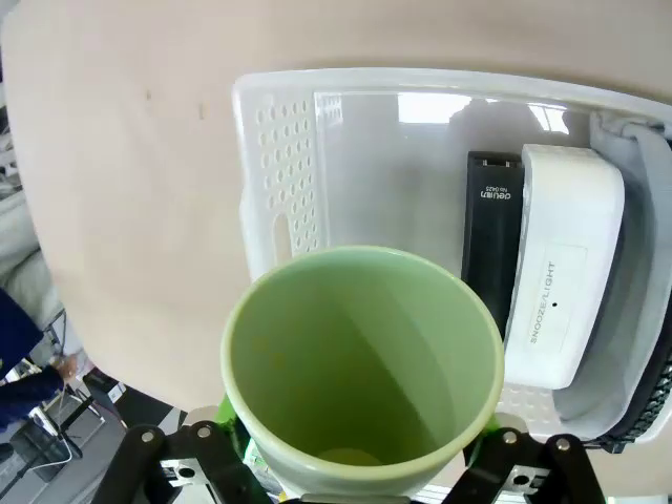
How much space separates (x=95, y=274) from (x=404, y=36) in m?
0.448

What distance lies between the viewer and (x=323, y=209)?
0.887ft

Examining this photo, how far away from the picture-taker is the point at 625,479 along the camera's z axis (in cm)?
30.0

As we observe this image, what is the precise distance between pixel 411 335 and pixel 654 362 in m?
0.129

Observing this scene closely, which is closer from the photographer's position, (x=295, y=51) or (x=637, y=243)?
(x=637, y=243)

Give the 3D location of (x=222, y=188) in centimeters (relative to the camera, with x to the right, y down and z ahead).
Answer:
(-9.3, -5.8, 29.5)

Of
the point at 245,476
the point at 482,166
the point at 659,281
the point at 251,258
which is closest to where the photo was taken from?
the point at 245,476

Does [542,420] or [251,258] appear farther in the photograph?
[542,420]

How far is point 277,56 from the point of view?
0.229 meters

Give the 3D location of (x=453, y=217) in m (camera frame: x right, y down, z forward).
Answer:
(0.077, -0.028, 0.242)

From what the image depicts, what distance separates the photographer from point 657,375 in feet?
0.431

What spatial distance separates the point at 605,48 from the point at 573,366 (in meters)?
0.186

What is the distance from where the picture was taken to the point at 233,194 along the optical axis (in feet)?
0.963

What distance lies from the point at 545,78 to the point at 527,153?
0.061 m

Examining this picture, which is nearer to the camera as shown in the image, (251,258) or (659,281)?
(659,281)

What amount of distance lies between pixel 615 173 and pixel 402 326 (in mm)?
120

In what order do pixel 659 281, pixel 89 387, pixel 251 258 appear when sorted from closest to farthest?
pixel 659 281 → pixel 251 258 → pixel 89 387

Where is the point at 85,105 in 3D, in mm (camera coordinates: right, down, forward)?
(-253, -157, 302)

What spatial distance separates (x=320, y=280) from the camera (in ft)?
0.413

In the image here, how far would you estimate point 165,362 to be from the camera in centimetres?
45.8

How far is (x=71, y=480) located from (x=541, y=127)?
14.181ft

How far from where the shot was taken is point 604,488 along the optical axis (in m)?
0.317

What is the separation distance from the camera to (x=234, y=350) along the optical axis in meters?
0.101
